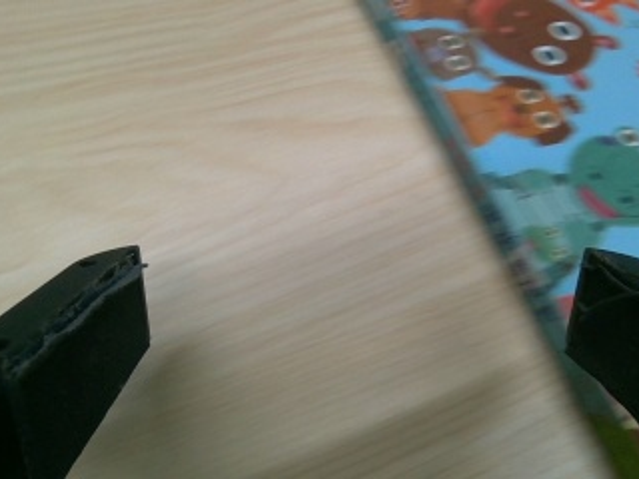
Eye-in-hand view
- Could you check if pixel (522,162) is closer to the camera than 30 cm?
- Yes.
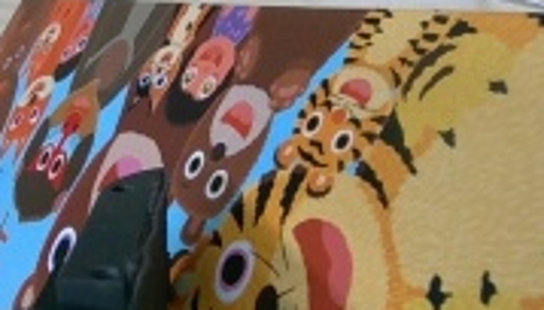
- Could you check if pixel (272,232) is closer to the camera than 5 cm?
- No.
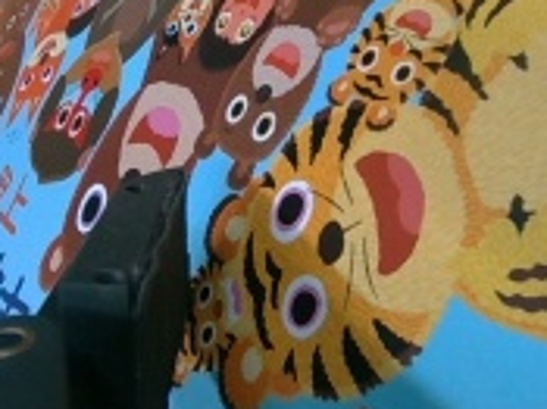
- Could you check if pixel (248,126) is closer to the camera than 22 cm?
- Yes.
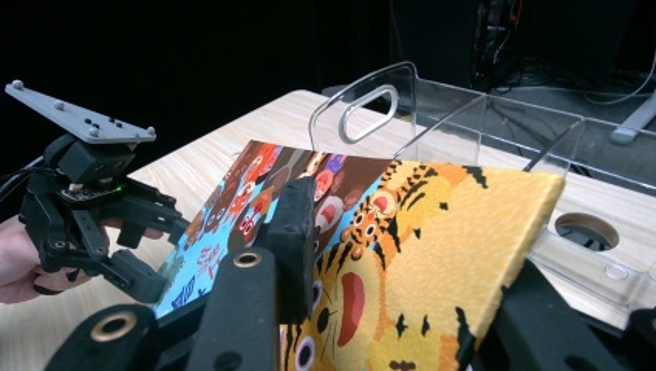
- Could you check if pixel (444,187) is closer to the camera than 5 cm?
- No.
